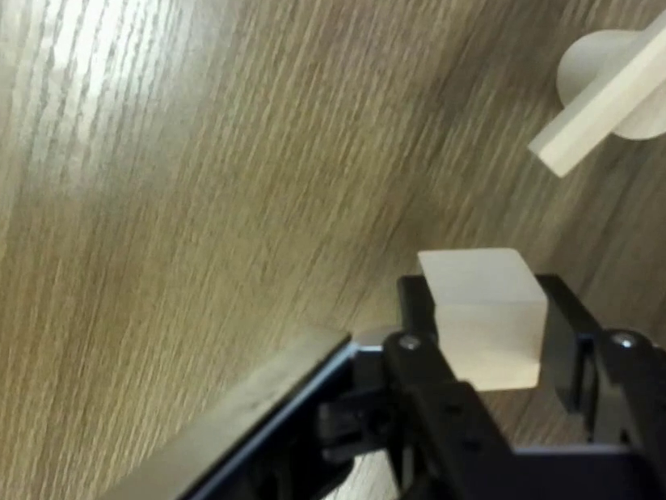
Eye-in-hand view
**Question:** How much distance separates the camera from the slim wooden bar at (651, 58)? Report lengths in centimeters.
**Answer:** about 13.7 centimeters

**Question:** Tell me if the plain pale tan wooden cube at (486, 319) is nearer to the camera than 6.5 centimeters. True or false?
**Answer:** false

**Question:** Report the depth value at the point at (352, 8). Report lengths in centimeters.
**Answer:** about 17.9 centimeters

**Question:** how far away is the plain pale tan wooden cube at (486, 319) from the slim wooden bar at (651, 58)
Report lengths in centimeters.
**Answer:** about 7.6 centimeters

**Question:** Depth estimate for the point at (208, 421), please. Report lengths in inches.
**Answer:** about 4.0 inches

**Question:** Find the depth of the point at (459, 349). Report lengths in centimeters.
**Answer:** about 15.3 centimeters

